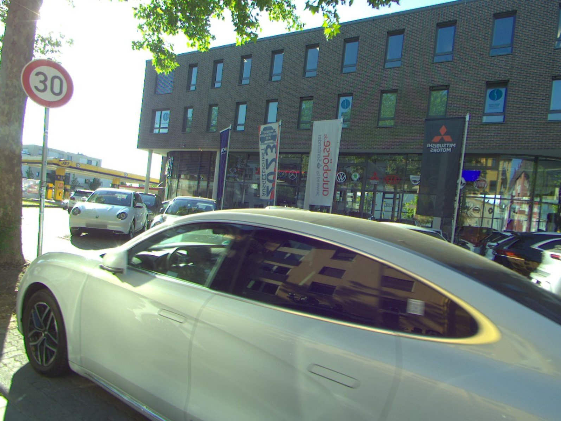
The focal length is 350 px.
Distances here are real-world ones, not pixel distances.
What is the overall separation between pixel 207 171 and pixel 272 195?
9754 mm

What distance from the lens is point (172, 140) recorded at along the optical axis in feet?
89.6

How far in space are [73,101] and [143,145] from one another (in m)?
26.0

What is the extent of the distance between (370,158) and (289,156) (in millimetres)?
5988

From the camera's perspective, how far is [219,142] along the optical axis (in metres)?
25.1

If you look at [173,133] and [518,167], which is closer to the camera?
[518,167]

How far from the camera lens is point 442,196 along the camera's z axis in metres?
14.4

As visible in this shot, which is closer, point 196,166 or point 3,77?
point 3,77

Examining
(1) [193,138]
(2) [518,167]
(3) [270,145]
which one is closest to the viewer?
(3) [270,145]

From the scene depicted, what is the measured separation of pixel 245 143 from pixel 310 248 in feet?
74.9

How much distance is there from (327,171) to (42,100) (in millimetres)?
13606

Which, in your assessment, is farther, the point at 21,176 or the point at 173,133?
the point at 173,133

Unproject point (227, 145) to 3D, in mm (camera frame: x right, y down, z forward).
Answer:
(-3090, -3605, 19975)

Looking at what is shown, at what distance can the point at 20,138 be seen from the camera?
16.5ft

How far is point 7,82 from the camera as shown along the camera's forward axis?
4.83 metres

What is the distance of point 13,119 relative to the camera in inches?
193

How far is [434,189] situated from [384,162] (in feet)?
31.7

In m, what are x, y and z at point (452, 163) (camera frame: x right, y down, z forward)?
(6.85, -1.81, 14.36)

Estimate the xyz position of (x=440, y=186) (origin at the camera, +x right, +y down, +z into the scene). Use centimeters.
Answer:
(646, -93, 1442)

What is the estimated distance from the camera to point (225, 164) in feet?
65.4

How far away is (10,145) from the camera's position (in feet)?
15.8

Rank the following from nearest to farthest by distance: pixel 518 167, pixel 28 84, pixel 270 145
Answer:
pixel 28 84 → pixel 270 145 → pixel 518 167

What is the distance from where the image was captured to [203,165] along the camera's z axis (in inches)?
1051
